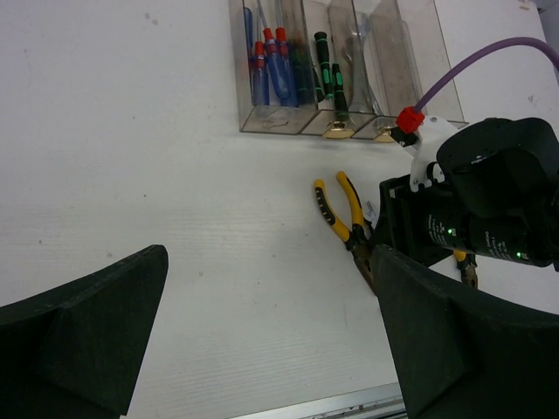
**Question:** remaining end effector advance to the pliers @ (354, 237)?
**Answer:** 0.163 m

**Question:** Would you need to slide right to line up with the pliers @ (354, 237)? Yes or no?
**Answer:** yes

